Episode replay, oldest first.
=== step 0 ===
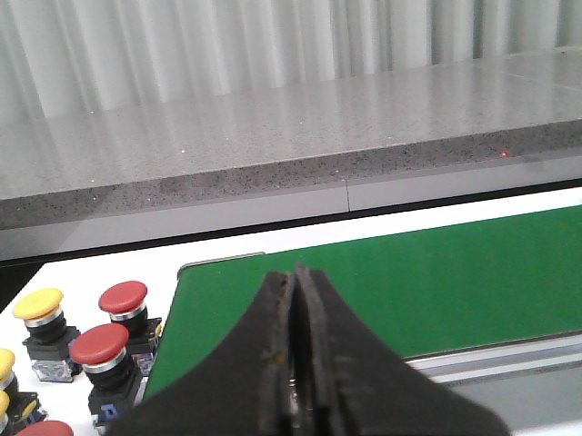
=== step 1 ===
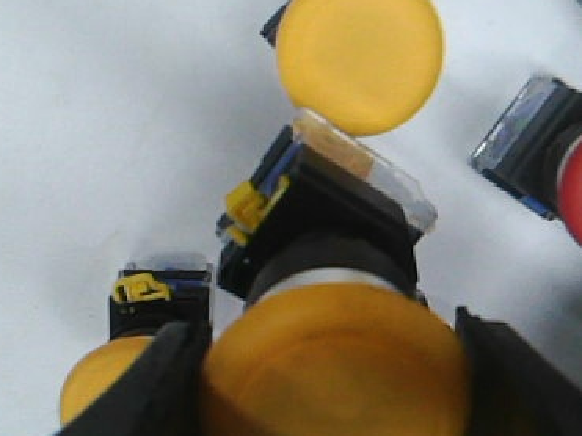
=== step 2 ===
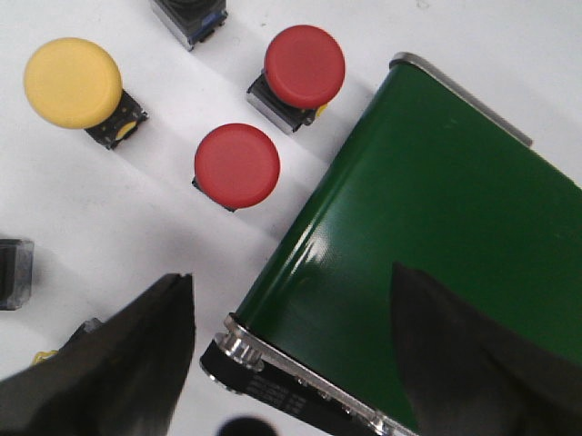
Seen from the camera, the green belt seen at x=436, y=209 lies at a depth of 22.4 centimetres.
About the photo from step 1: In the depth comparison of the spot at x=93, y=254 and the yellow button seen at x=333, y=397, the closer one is the yellow button seen at x=333, y=397.
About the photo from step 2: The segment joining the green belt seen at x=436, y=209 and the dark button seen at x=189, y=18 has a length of 16.1 centimetres.
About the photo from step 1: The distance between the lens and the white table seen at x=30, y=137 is 25.1 centimetres.
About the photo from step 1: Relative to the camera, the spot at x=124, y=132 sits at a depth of 25.2 centimetres.
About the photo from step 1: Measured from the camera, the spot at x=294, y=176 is 14.5 centimetres away.
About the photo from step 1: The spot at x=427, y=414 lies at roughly 10.6 centimetres from the camera.
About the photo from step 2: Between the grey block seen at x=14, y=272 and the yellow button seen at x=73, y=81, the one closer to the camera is the yellow button.
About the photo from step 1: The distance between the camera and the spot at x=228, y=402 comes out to 10.6 centimetres.
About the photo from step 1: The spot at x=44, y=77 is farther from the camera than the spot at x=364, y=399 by 14.1 centimetres.
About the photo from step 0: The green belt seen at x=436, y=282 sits 33.4 centimetres from the camera.
